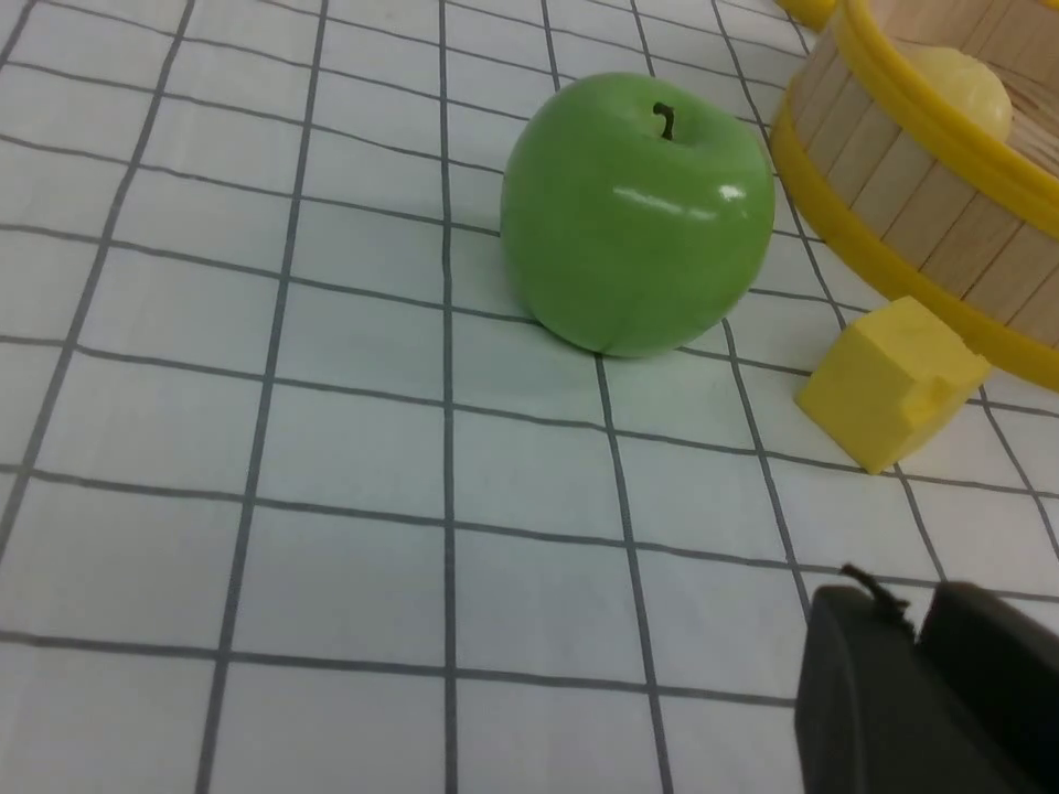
Query: Which object is physically narrower, the green apple or the yellow cube located at (892, 382)?
A) the green apple
B) the yellow cube
Result: B
Query: The basket located at (1040, 233) is fixed in place; which horizontal direction should the green apple be shifted to reach it?
A) left
B) right
Result: B
Query: For the green apple, the stationary target, which direction must the yellow cube located at (892, 382) be moved horizontally in the image?
A) left
B) right
Result: A
Query: Toward the yellow cube located at (892, 382), does the green apple need to move up or down in the image?
A) up
B) down
Result: B
Query: To head to the yellow cube located at (892, 382), should the basket located at (1040, 233) move down or up in the image?
A) up
B) down
Result: B
